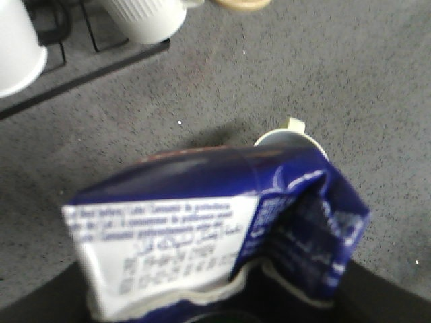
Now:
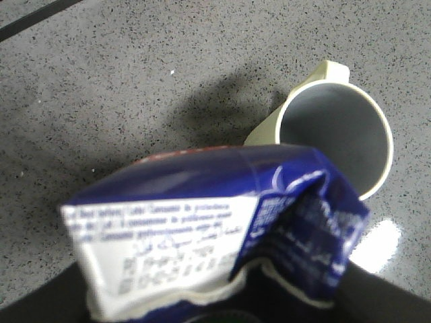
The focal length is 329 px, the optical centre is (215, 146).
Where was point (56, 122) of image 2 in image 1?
[90, 155]
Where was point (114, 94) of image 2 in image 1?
[135, 136]
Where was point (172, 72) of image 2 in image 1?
[179, 122]
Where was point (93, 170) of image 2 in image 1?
hidden
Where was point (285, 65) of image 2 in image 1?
[265, 121]
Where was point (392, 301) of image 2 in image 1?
on the gripper
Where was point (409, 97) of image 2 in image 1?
[361, 149]
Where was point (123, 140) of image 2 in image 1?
hidden
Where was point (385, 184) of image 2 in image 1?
hidden
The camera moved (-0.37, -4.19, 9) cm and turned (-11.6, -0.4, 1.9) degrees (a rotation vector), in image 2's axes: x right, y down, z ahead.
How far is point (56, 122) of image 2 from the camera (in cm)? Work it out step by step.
Match in image 1: (90, 155)
Lens distortion: small
With the camera's turn undone = (90, 155) rotated by (11.6, 0.4, -1.9) degrees = (90, 92)
Disparity in x = 90 - 56 = 34 px
Pixels from centre = 90 - 215 = -125 px
Depth = (focal length · move right - pixels from centre · move ahead) / disparity = (329 · (-0.37) - (-125) · 9) / 34 = (-121.73 - (-1125)) / 34 = 1003.27 / 34 = 29.5 cm
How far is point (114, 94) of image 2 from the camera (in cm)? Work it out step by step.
Match in image 1: (135, 136)
Lens distortion: small
With the camera's turn undone = (135, 136) rotated by (11.6, 0.4, -1.9) degrees = (134, 71)
Disparity in y = 71 - 94 = -23 px
Pixels from centre = 71 - 146 = -75 px
Depth = (focal length · move down - pixels from centre · move ahead) / disparity = (329 · (-4.19) - (-75) · 9) / (-23) = (-1378.51 - (-675)) / (-23) = -703.51 / (-23) = 30.6 cm
